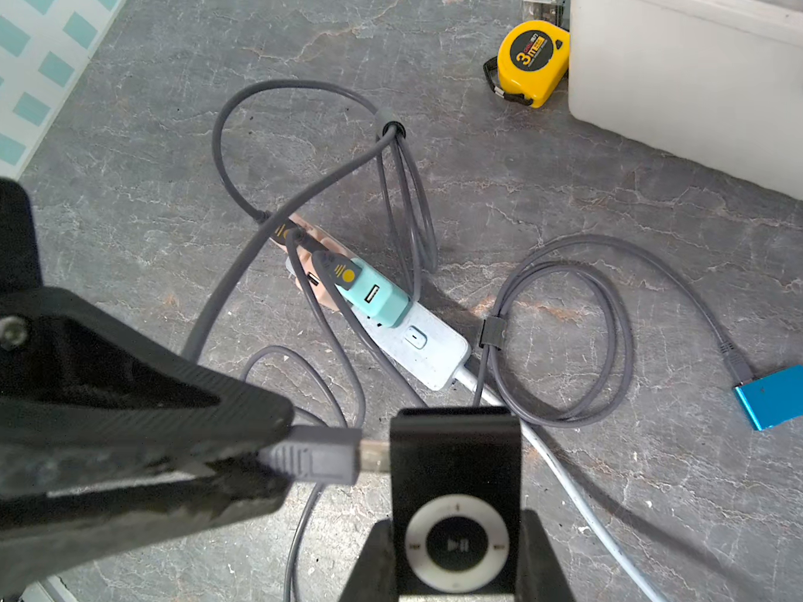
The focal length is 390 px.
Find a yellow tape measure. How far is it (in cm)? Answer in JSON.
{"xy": [531, 62], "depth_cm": 31.8}
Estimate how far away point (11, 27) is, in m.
0.481
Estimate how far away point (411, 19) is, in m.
0.384
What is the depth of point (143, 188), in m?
0.430
